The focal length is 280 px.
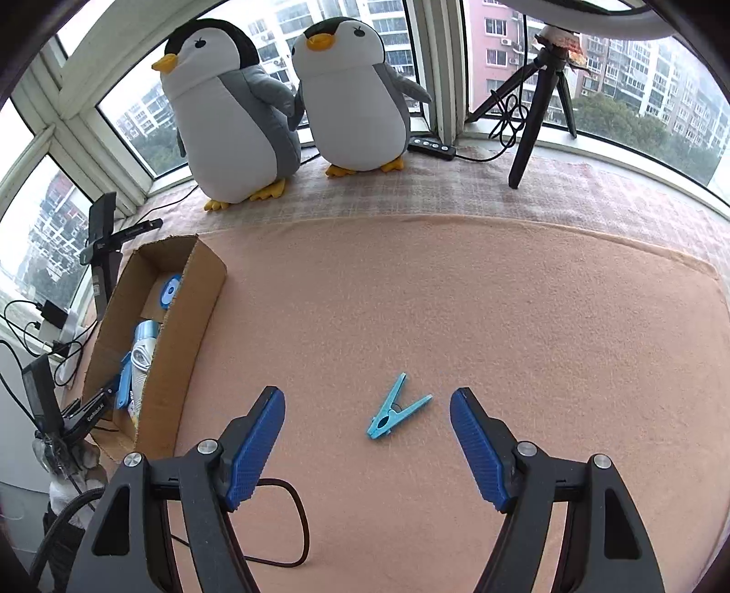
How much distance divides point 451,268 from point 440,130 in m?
0.200

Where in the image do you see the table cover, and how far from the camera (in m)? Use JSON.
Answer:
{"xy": [455, 310], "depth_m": 0.207}

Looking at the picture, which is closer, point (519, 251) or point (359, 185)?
point (519, 251)

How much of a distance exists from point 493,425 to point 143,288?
424 mm

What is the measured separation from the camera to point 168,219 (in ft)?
1.302

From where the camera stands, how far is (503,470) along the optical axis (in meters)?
0.062

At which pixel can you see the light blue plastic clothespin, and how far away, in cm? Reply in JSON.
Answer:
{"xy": [394, 408], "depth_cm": 18.5}

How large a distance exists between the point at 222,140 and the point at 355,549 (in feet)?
1.450

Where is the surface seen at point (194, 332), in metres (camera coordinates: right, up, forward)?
(-0.171, -0.024, 0.247)

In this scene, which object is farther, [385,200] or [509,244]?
[385,200]

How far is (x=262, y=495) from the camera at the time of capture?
0.574ft

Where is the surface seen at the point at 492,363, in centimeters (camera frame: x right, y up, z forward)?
(9.1, -3.9, 18.2)

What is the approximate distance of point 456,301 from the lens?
21.0cm

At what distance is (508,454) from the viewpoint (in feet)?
0.219

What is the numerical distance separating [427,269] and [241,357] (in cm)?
18.1

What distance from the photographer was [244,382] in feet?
0.728

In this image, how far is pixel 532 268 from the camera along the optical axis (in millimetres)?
206

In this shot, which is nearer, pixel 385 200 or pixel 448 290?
pixel 448 290

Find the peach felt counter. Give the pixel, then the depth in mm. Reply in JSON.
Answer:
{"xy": [501, 320], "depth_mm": 194}

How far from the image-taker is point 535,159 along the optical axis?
266mm
